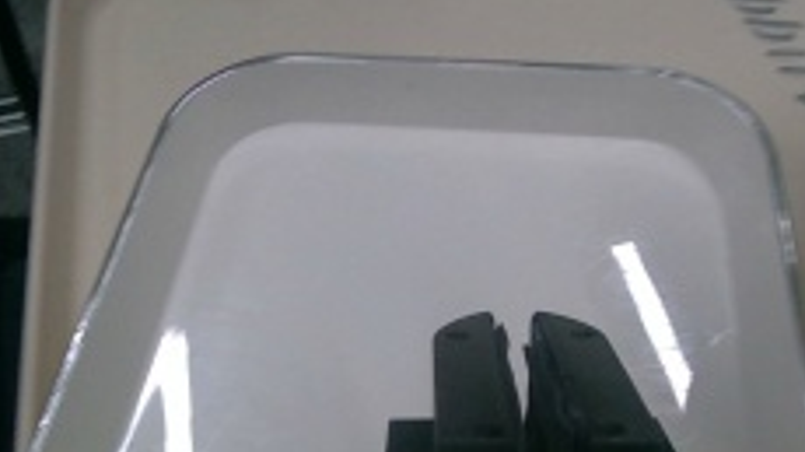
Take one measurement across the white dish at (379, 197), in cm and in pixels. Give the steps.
Actual size ≈ 17.3 cm
Edge pixels: (67, 356), (788, 283)
Size in pixels = √((788 − 67)² + (356 − 283)²) = 725 px
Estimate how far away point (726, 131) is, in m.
0.212
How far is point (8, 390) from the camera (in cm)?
25.1
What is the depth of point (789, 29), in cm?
23.3
